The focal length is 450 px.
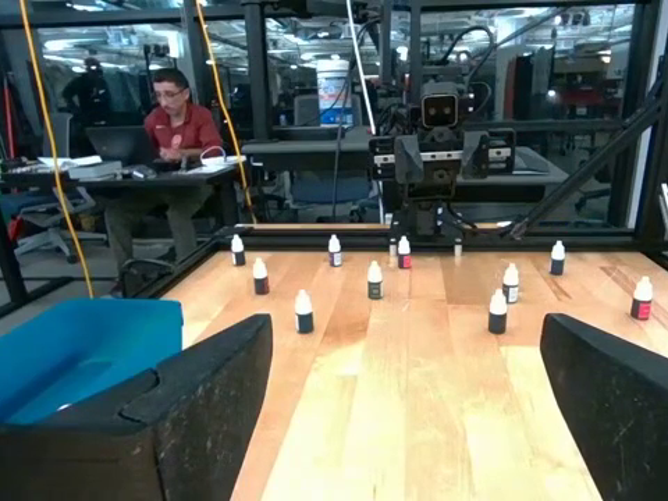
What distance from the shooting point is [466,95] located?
55.2cm

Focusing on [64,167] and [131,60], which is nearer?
[64,167]

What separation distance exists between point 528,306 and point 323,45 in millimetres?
1976

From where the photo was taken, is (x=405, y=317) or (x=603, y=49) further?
(x=603, y=49)

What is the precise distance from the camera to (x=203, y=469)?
0.075 metres

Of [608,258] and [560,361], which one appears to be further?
[608,258]

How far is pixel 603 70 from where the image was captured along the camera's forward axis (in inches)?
104.57

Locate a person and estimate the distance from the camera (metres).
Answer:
(180, 130), 2.206 metres

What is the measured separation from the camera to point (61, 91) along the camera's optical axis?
10.986ft

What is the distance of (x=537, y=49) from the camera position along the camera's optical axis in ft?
8.740

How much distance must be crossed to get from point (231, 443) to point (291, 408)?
0.313m

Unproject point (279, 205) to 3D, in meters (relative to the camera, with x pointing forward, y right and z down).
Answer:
(2.486, -0.293, -0.244)

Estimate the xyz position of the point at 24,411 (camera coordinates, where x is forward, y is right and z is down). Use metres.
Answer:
(0.398, -0.260, 0.136)

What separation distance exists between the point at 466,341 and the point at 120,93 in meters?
3.523

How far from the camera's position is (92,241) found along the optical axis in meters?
3.213

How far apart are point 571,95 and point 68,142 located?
2.945m

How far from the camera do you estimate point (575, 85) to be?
2685 millimetres

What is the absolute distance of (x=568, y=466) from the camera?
0.979ft
